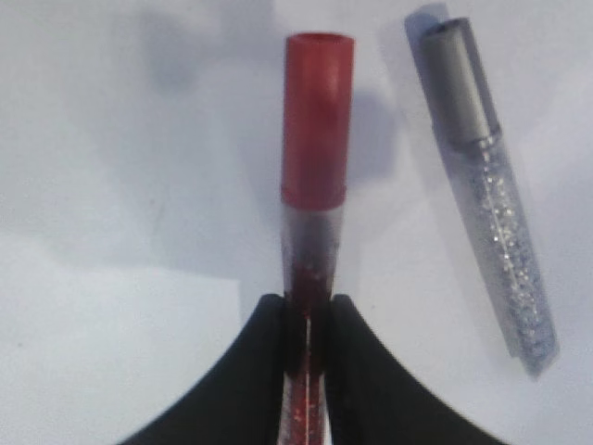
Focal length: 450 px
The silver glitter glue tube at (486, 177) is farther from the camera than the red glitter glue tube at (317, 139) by 1.6 in.
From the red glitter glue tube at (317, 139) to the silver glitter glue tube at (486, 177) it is 2.5 in.
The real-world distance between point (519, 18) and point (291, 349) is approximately 4.0 in.
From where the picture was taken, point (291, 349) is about 4.3 in away.
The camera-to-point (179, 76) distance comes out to 4.6 in.
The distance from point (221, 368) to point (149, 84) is 2.9 in.
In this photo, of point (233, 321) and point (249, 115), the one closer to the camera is point (249, 115).
